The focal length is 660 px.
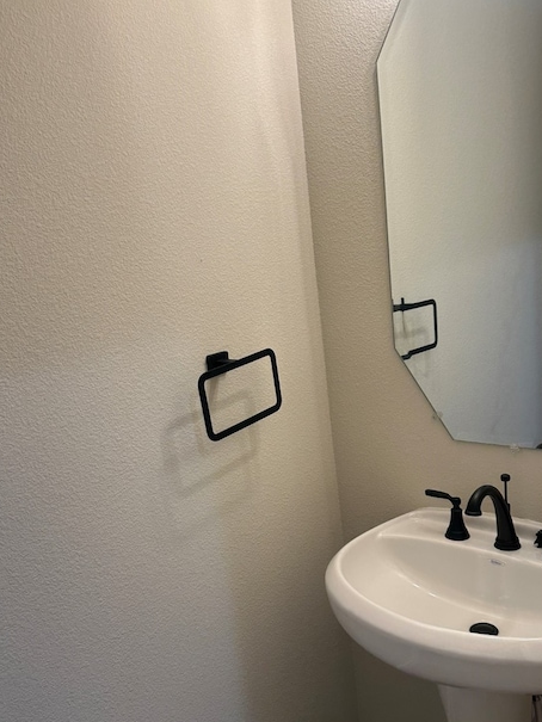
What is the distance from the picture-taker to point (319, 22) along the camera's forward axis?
1.41 m

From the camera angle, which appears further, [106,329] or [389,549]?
[389,549]

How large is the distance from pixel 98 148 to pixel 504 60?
763 mm

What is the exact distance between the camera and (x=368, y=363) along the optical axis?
1479 mm

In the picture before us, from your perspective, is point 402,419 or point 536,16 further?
point 402,419

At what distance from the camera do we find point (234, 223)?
131 cm

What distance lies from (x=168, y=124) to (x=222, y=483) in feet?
2.20

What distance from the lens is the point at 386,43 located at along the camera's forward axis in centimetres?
133

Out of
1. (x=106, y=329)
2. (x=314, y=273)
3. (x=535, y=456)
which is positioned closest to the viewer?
(x=106, y=329)

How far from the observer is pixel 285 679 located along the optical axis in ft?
4.75

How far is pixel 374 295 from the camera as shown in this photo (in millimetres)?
1444

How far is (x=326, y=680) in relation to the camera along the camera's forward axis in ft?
5.16

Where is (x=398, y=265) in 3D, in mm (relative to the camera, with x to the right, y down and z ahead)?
(269, -200, 1403)

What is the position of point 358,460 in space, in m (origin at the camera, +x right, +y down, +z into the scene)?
(0.21, 0.24, 1.55)

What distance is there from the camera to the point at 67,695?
1015 millimetres

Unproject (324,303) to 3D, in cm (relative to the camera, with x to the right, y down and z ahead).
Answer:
(12, -13, 152)

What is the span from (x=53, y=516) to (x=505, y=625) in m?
0.85

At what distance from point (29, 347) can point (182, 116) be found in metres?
0.52

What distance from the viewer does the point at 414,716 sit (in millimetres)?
1577

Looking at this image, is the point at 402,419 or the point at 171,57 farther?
the point at 402,419

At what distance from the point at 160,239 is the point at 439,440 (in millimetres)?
718

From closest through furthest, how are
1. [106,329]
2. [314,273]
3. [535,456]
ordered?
[106,329] → [535,456] → [314,273]

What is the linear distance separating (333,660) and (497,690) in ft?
2.36
